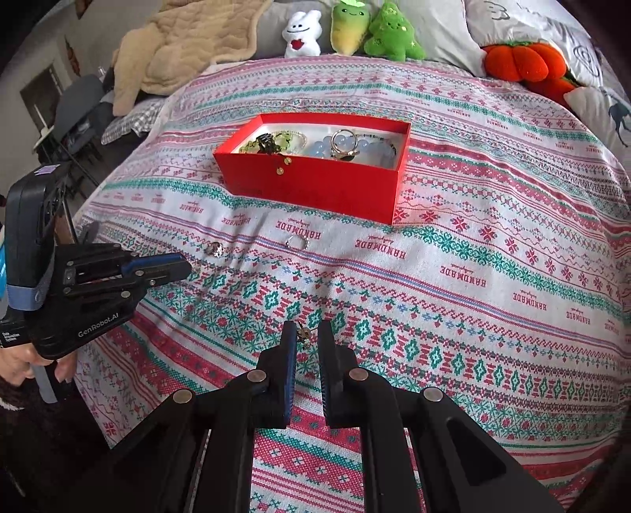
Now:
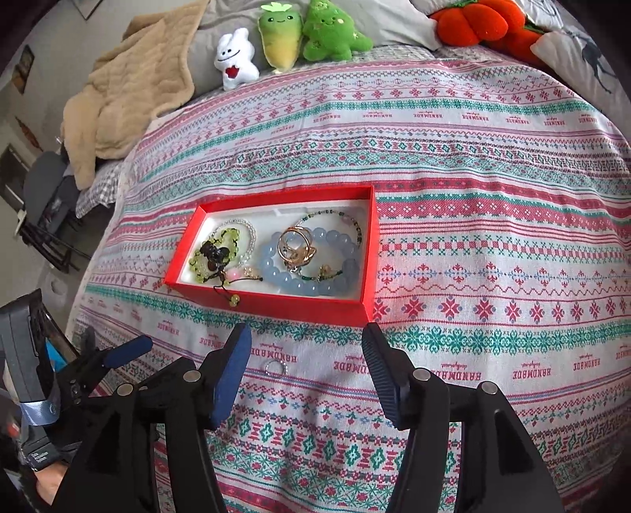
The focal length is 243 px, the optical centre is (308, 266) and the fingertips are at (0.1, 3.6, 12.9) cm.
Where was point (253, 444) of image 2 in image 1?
[254, 309]
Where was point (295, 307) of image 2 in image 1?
[339, 175]
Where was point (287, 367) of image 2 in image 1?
[309, 242]
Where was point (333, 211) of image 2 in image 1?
[375, 136]
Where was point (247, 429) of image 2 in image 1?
[252, 291]
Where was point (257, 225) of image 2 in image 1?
[309, 135]
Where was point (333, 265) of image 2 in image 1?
[371, 163]
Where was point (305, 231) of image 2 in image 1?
[354, 137]
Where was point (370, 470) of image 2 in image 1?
[380, 349]
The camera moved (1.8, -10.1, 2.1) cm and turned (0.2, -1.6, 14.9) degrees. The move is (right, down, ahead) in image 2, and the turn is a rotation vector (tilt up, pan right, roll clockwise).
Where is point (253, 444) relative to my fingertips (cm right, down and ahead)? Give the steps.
Same point in image 1: (254, 309)
Lens distortion: too large to triangulate
Depth ≈ 15.0 cm
Right of the camera ≈ -4.4 cm
Down from the camera ≈ 14.1 cm
Offset = (right, down, depth) − fingertips = (-4.4, 14.1, 15.0) − (0.1, 3.6, 12.9) = (-4.5, 10.5, 2.1) cm
Would the fingertips close on that exact spot? no
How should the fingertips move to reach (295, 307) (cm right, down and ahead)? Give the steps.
Same point in image 1: (339, 175)
Lens distortion: small
With the camera's turn undone = (339, 175) rotated by (-0.2, 1.6, -14.9) degrees = (321, 170)
Parallax in y = 170 − 307 = -137 px
Pixels from centre = 170 − 266 = -96 px
Depth = (focal length × move down − pixels from centre × move ahead) / parallax = (243 × (-10.1) − (-96) × 2.1) / (-137) = (-2454.3 − (-201.6)) / (-137) = -2252.7 / (-137) = 16.4 cm
Right of the camera = (x − centre x) × depth / focal length = (295 − 308) × 16.4 / 243 = -0.9 cm
Down from the camera = (y − centre y) × depth / focal length = (307 − 266) × 16.4 / 243 = 2.8 cm
Offset = (right, down, depth) − fingertips = (-0.9, 2.8, 16.4) − (0.1, 3.6, 12.9) = (-1.0, -0.8, 3.5) cm
Would the fingertips close on that exact spot? no
